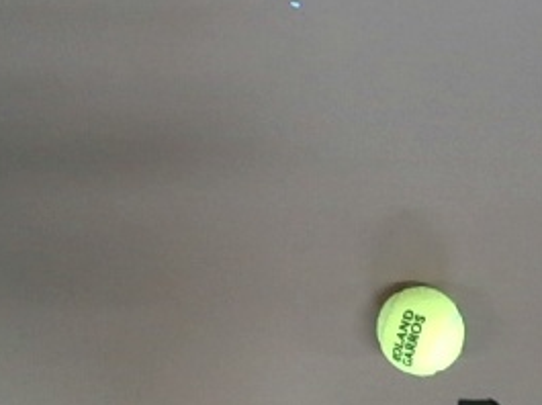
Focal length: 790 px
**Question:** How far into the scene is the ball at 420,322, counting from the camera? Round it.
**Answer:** 61 cm

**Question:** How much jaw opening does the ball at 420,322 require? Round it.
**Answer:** 7 cm

